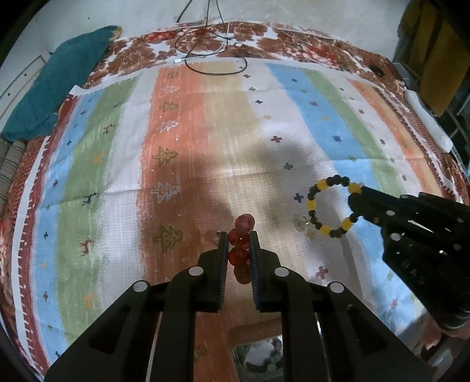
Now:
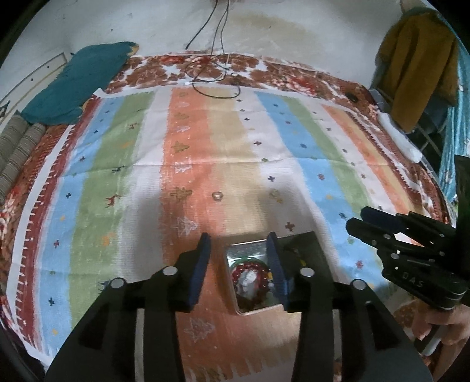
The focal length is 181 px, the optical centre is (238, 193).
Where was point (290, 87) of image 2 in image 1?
[308, 57]
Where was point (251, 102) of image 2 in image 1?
[262, 77]
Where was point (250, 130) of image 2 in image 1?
[265, 119]
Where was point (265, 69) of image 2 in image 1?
[275, 37]
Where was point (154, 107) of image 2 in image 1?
[135, 99]
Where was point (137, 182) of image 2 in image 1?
[110, 220]
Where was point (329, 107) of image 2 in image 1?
[355, 82]
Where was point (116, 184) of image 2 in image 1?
[88, 224]
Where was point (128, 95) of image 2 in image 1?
[108, 86]
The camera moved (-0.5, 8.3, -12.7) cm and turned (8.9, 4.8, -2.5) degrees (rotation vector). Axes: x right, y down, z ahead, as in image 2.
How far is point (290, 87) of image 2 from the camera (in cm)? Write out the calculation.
Match in image 1: (308, 57)
Lens distortion: too large to triangulate
Depth ≈ 75.7 cm
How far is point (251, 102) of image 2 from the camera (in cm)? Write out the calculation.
Match in image 1: (262, 77)
Lens distortion: too large to triangulate
Depth ≈ 57.8 cm
